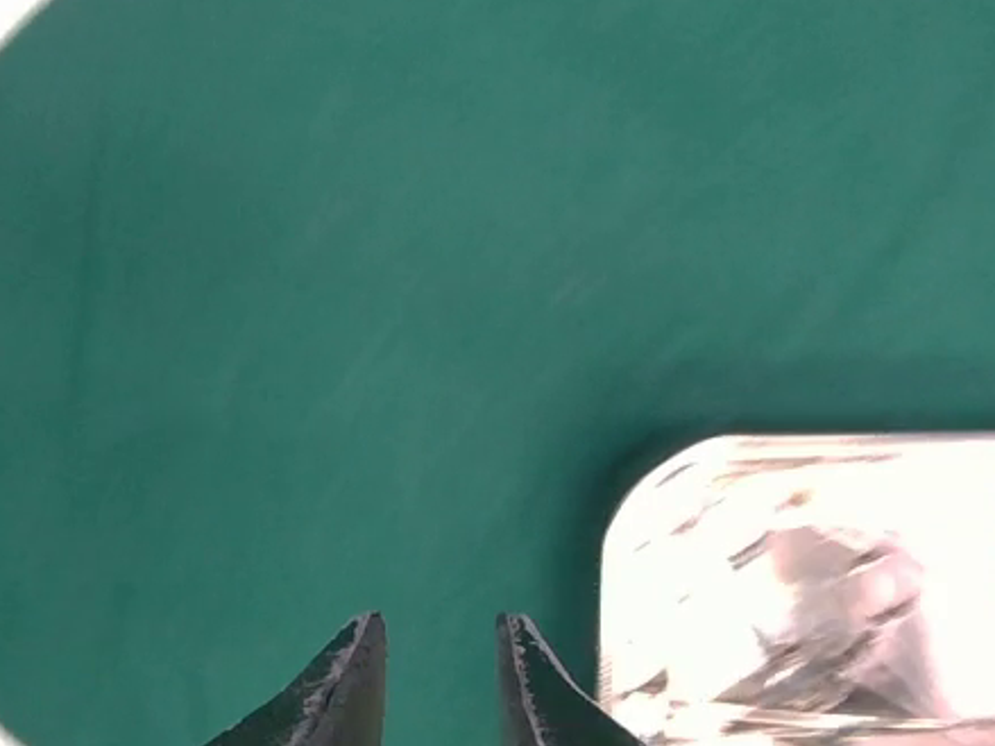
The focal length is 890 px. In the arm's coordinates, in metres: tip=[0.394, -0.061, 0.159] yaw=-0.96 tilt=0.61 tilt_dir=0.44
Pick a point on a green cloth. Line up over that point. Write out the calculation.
Green cloth: pixel (291, 298)
Going straight down, the gripper lands at: (406, 455)
Offset right in the picture ≈ -0.034 m
Offset up in the picture ≈ 0.049 m
Picture right, in the arm's axes = (cos(yaw), sin(yaw)) = (cos(-0.96), sin(-0.96)) = (0.574, -0.819)
Picture up, in the arm's axes = (-sin(yaw), cos(yaw)) = (0.819, 0.574)
Move = offset right × picture right + offset up × picture up = -0.034 × (0.574, -0.819) + 0.049 × (0.819, 0.574) = (0.021, 0.056) m
Target = tip + move = (0.394, -0.061) + (0.021, 0.056) = (0.415, -0.005) m
Distance to move = √(0.021² + 0.056²) = 0.060 m
Lined up before the move (within 0.02 m)? 0.060 ≥ 0.02, so no
